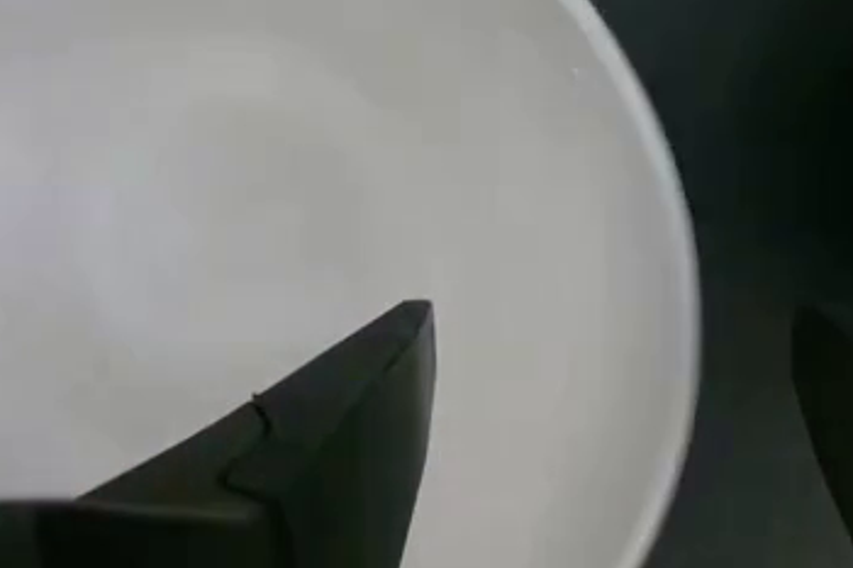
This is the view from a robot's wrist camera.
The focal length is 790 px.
Aligning the TCP with the bowl @ (125, 123) requires a shift to the left.
For the fingertips to be even with the bowl @ (125, 123), the arm must advance 3 inches.
